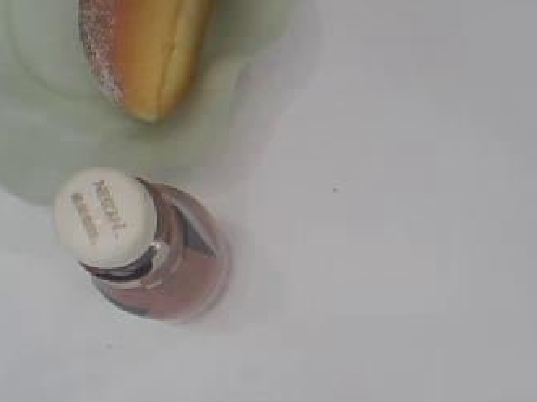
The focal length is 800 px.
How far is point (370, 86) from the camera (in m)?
0.410
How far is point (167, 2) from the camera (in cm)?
36.3
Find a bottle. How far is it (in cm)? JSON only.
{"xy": [135, 243], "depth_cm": 25.2}
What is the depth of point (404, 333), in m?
0.400
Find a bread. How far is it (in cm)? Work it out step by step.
Pixel: (150, 17)
Edge pixels: (79, 1), (204, 32)
Size in the image = √((204 - 79)² + (32 - 1)²) = 129 px
Real size ≈ 5.9 cm
Depth = focal length × real size / size in the image = 800 × 5.9 / 129 = 36.6 cm
